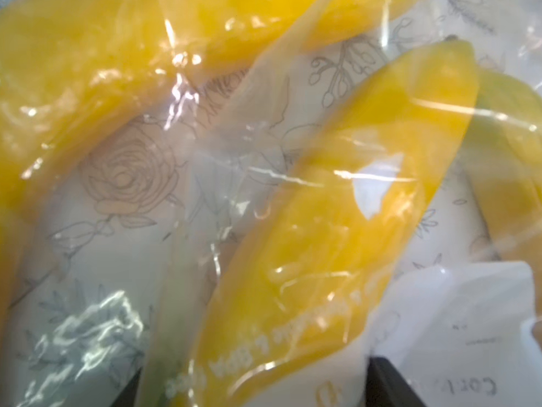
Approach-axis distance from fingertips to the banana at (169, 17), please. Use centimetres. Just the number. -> 4.1
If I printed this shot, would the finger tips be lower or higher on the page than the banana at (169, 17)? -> lower
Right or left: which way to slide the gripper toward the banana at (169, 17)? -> left
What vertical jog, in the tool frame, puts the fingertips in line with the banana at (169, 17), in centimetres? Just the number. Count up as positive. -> 7.7
